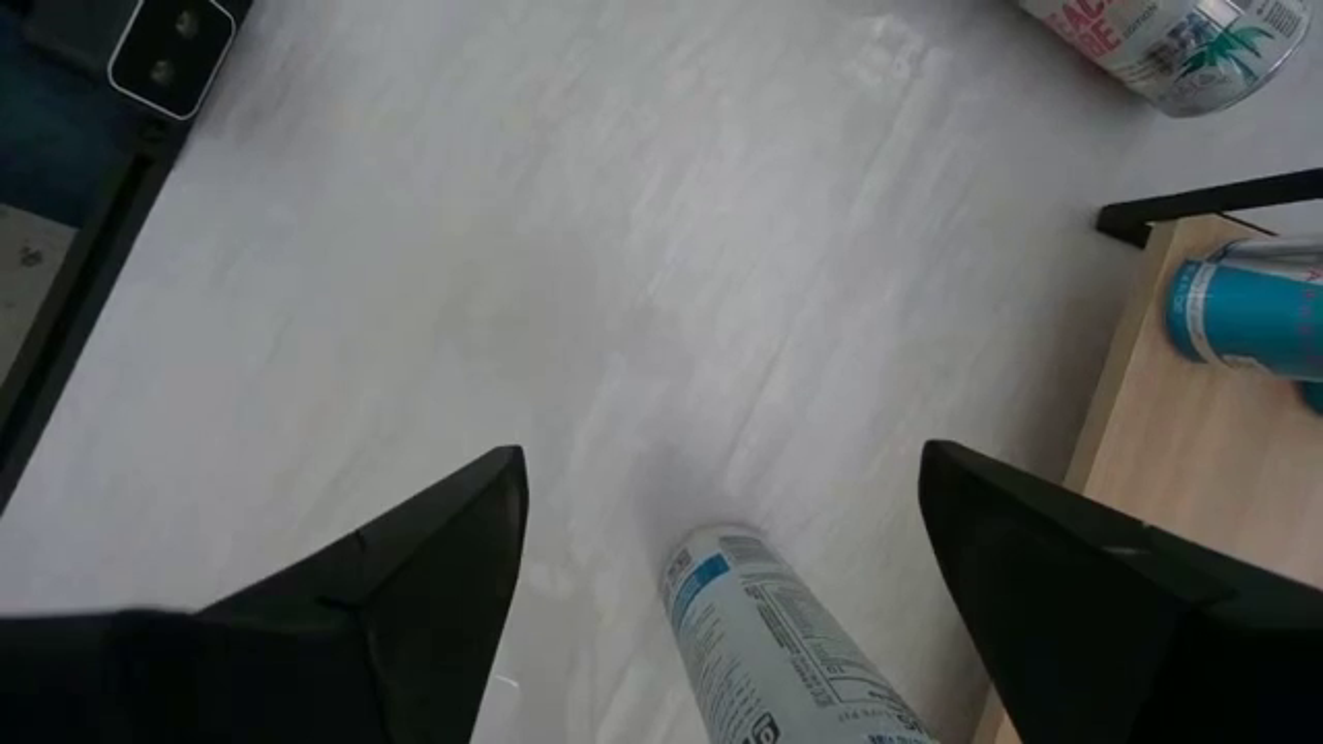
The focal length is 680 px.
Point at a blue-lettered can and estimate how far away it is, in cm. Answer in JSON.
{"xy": [1247, 292], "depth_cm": 24.3}
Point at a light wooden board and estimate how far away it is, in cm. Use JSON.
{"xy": [1202, 437], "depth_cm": 28.5}
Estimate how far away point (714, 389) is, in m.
0.30
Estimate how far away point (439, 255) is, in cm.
27.5
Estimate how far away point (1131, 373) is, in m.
0.28
